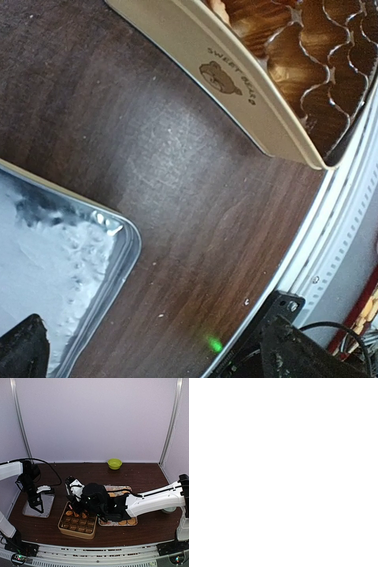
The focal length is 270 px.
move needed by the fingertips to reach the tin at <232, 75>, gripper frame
0.038 m right, 0.093 m up and 0.071 m forward.

